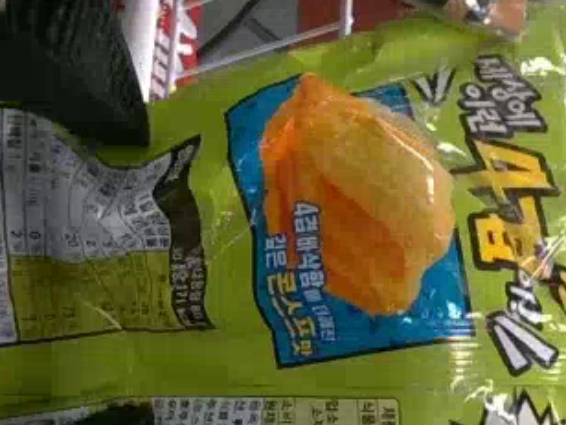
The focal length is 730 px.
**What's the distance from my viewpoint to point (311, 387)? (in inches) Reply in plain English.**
In this image, the depth of point (311, 387) is roughly 5.5 in.

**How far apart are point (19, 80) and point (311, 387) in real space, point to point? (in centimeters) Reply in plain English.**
distance from point (19, 80) to point (311, 387) is roughly 7.6 cm

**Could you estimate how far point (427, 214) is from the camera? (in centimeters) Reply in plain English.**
Seen from the camera, point (427, 214) lies at a depth of 13.6 cm.

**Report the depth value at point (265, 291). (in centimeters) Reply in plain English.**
Seen from the camera, point (265, 291) lies at a depth of 14.1 cm.

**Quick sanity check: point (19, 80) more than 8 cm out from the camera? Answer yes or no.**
yes

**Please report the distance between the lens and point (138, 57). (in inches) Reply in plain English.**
In camera coordinates, point (138, 57) has a depth of 11.3 in.

